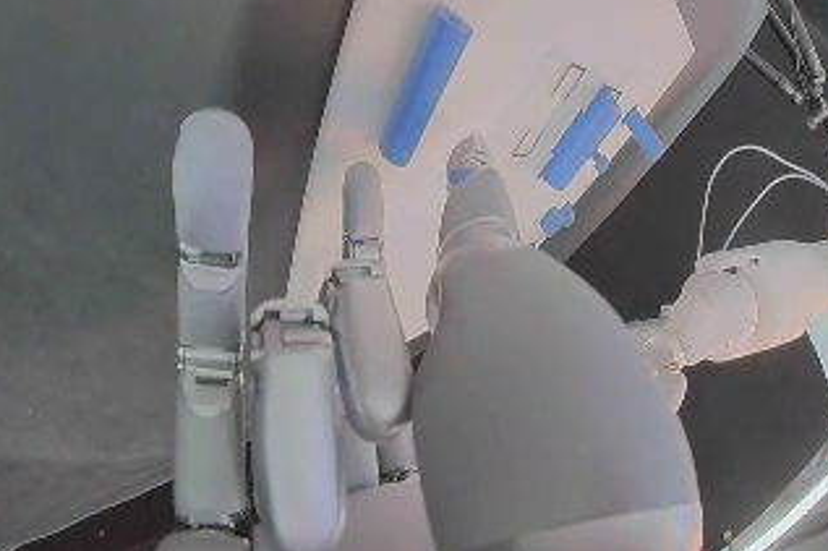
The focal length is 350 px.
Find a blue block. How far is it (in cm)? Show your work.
Position in the image: (445, 37)
Edge pixels: (391, 159), (455, 16)
Apparent size = √((455 − 391)² + (159 − 16)²) = 157 px
True size ≈ 4.8 cm
Depth = focal length × true size / apparent size = 350 × 4.8 / 157 = 10.7 cm
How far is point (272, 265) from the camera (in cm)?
16.5
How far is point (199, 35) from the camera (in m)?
0.07
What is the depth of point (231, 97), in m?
0.09
